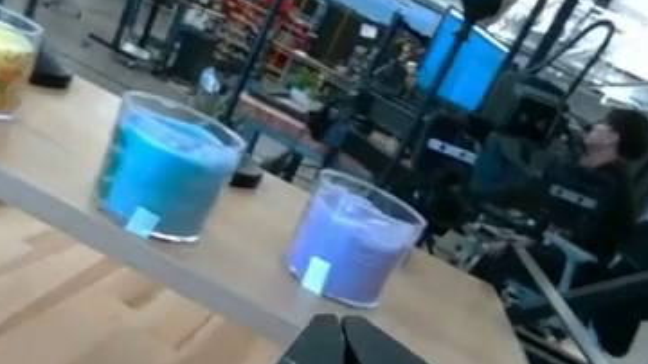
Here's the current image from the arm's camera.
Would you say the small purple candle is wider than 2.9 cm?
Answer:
yes
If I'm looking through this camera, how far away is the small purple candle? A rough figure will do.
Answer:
25 cm, roughly.
